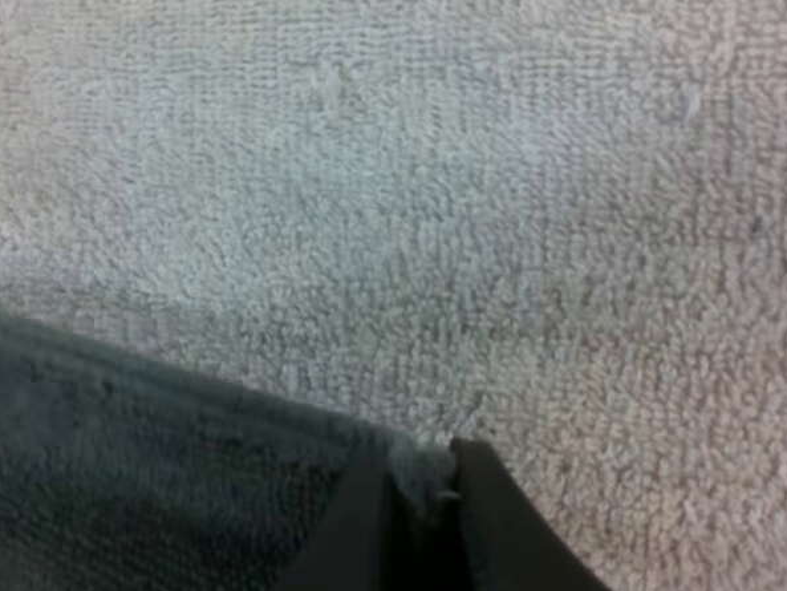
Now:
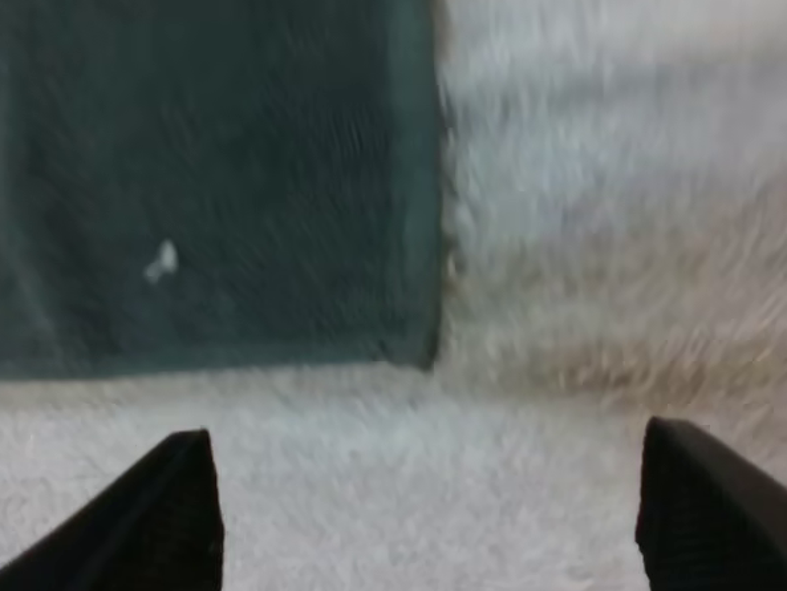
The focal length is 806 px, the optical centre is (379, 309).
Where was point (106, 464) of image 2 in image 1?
out of view
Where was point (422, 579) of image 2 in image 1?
out of view
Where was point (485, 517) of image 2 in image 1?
out of view
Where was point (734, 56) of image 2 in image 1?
out of view
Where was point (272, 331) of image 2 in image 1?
out of view
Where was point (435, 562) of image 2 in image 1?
out of view
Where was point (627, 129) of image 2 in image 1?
out of view
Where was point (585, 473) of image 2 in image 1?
out of view
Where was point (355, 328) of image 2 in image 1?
out of view
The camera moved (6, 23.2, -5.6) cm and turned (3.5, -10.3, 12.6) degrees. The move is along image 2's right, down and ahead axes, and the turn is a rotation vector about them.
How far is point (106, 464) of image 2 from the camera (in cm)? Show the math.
Same point in image 1: out of view, so can't triangulate
Depth ≈ 27.8 cm
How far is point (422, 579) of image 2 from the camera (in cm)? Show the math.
Same point in image 1: out of view, so can't triangulate
Depth ≈ 22.9 cm
